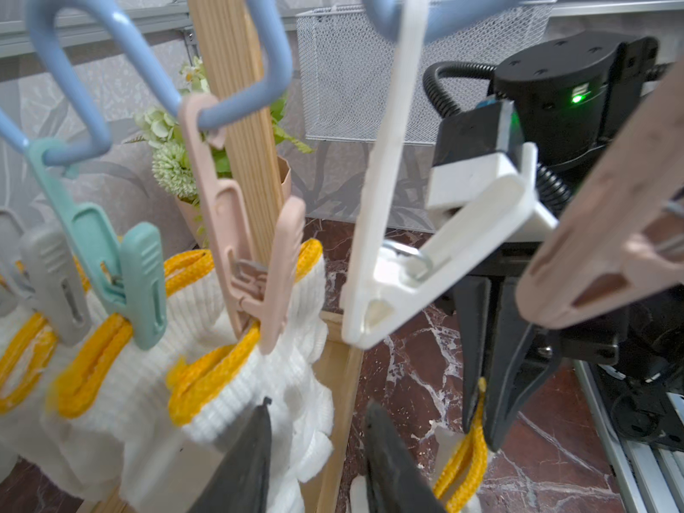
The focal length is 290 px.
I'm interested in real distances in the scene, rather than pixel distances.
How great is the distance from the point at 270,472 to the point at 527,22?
0.602 m

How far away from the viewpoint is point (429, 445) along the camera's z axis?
1.178 ft

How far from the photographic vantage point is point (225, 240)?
0.089 m

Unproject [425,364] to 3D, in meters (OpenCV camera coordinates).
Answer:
(0.120, 0.148, 0.435)

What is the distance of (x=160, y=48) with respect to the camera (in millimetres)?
509

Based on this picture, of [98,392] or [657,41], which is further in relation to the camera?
[657,41]

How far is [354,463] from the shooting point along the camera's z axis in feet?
1.121

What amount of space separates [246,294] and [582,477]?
0.444 m

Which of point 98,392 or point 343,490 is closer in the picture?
point 98,392

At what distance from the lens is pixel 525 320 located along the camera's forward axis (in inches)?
6.05

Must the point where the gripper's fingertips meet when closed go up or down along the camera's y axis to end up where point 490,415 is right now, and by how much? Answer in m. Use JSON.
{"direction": "down", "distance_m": 0.022}

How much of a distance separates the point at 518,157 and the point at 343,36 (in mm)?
514

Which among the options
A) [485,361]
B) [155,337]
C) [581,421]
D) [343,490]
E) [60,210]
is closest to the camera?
[60,210]

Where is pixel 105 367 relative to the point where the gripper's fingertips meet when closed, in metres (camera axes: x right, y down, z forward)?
(-0.078, -0.012, 0.003)

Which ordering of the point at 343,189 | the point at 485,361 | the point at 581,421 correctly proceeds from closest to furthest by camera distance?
the point at 485,361 → the point at 581,421 → the point at 343,189

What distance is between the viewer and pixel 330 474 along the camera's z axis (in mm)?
302

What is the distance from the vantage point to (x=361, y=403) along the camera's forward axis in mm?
392

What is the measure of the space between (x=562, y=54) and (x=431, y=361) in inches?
14.33

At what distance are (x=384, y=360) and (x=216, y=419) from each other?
380mm

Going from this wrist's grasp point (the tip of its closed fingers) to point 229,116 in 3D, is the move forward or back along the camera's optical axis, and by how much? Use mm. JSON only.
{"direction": "back", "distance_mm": 27}

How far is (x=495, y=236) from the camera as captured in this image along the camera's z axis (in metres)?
0.091

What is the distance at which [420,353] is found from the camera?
1.467 feet

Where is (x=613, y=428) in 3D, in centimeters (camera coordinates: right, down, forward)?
(32.6, 19.6, 38.0)

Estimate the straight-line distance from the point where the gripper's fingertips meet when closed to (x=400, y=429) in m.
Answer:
0.325

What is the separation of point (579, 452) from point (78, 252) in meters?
0.503

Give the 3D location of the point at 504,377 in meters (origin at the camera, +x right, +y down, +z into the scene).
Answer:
(0.079, 0.055, 0.149)

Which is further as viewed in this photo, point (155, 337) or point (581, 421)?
point (581, 421)
